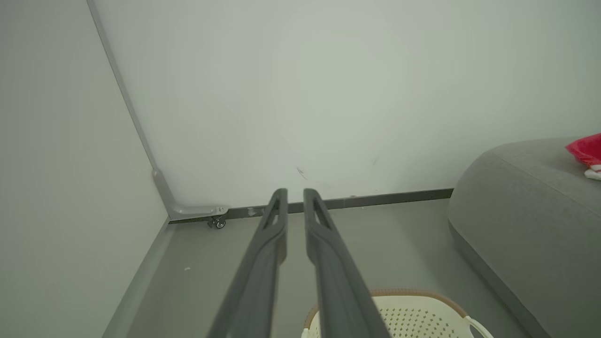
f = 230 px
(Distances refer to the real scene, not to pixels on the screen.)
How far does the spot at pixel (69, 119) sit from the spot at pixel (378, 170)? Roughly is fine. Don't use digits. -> Eighty-six centimetres.
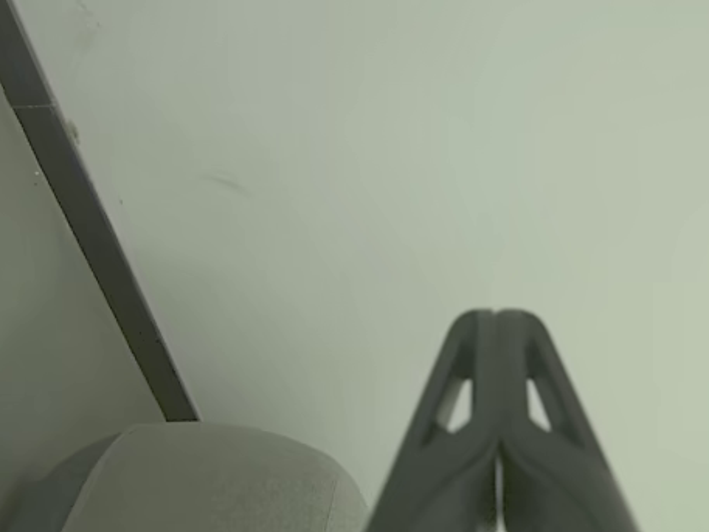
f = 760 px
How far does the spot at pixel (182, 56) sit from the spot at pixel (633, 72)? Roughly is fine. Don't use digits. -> Twenty-seven centimetres.
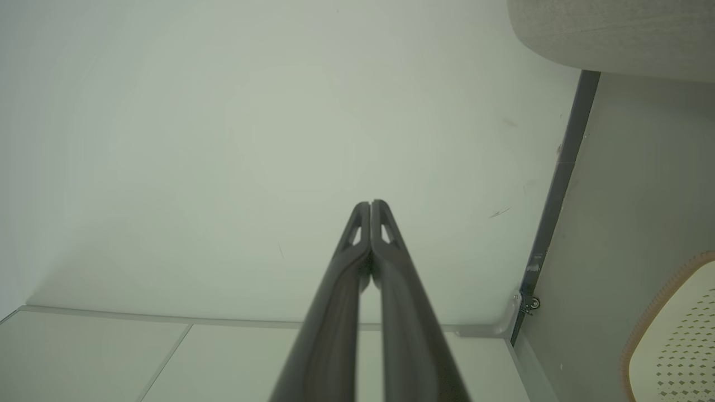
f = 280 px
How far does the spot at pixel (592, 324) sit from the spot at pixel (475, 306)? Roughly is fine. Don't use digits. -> Thirty-seven centimetres.
